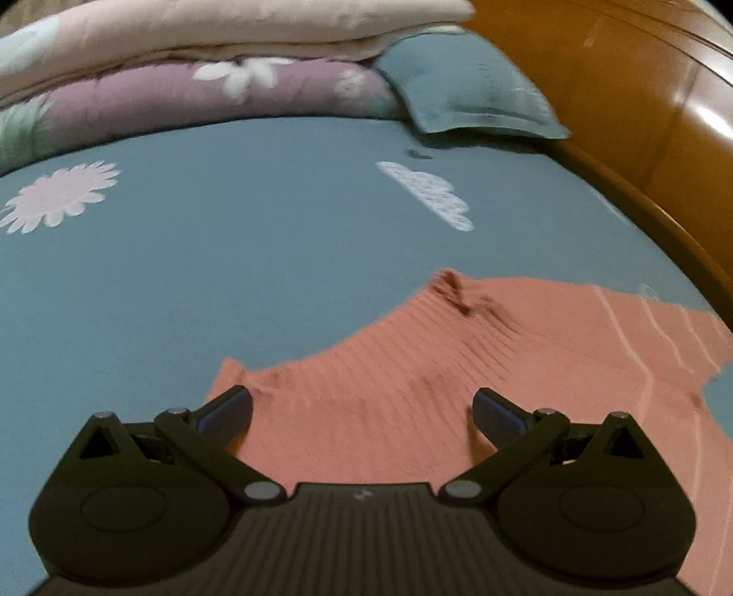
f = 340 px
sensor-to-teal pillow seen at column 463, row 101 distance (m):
0.446
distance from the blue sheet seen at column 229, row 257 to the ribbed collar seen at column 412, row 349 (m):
0.133
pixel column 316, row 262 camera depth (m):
0.227
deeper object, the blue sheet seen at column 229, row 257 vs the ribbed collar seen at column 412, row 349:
blue sheet
